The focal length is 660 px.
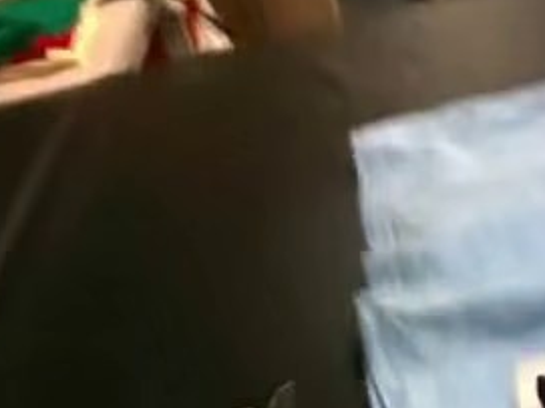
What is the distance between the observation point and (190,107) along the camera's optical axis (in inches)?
24.02

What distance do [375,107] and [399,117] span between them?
28 millimetres

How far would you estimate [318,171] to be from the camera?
18.83 inches

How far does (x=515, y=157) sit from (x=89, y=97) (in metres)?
0.429

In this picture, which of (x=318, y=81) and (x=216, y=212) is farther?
(x=318, y=81)

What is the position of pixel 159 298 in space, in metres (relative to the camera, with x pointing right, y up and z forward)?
(-0.066, -0.058, 0.417)

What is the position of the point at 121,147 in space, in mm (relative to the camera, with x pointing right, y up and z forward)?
(-122, 46, 585)

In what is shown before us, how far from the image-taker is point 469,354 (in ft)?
1.010

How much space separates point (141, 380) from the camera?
1.208 feet

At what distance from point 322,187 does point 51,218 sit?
0.684 ft

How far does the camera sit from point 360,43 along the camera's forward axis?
0.624 m

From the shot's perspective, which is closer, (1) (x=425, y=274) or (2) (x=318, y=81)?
(1) (x=425, y=274)

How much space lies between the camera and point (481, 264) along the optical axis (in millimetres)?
351

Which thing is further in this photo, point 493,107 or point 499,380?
point 493,107

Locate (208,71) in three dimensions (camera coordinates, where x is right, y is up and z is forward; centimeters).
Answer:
(-5.8, 12.6, 66.0)

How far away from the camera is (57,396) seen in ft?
1.240

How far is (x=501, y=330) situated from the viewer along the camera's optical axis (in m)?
0.312

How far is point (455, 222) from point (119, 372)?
0.209m

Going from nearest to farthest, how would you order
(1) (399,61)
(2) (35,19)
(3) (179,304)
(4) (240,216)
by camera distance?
(3) (179,304), (4) (240,216), (1) (399,61), (2) (35,19)

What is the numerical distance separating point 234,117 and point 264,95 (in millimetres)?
38

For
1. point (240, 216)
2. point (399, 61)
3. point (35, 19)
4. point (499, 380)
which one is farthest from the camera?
point (35, 19)

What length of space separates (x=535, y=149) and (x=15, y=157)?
0.443 meters

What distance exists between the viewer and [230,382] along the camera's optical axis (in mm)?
347
